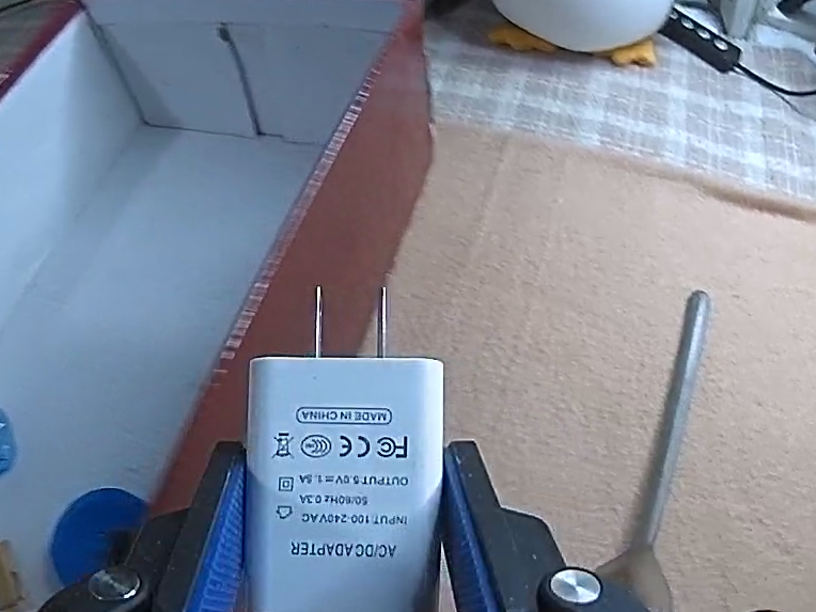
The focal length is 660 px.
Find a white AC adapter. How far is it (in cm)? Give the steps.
Pixel: (343, 489)
Edges: (246, 452), (442, 455)
Span in pixels = √((442 - 246)² + (455 - 452)²) = 196 px
Physical span ≈ 3.3 cm
Distance = focal length · physical span / span in pixels = 660 · 3.3 / 196 = 11.1 cm
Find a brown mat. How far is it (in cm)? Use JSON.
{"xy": [715, 404], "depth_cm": 24.1}
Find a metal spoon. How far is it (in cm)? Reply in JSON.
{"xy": [665, 436], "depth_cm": 23.8}
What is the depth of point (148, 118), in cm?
38.3
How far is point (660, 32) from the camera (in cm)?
37.9
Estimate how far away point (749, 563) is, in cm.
20.3
